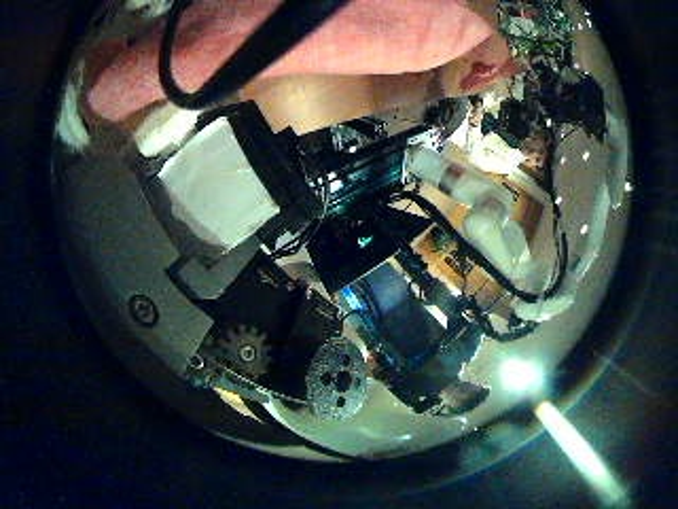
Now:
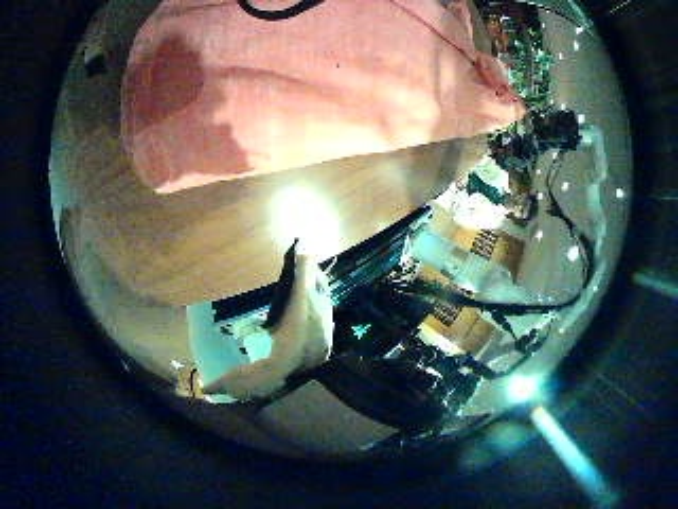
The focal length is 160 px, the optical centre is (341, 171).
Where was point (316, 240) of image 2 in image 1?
[301, 109]
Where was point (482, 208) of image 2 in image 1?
[496, 151]
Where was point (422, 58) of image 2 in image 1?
out of view
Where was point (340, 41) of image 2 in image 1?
out of view
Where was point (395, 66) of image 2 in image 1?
out of view
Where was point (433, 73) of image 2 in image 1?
out of view
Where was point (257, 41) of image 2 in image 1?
out of view
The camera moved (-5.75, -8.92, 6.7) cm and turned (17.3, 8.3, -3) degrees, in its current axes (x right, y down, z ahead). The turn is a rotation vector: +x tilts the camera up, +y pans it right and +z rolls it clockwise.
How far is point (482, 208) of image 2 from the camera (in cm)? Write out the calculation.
Match in image 1: (496, 151)
Lens distortion: too large to triangulate
Estimated depth ≈ 84.6 cm
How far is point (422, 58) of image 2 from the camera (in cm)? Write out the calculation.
Match in image 1: out of view, so can't triangulate
Estimated depth ≈ 12.6 cm
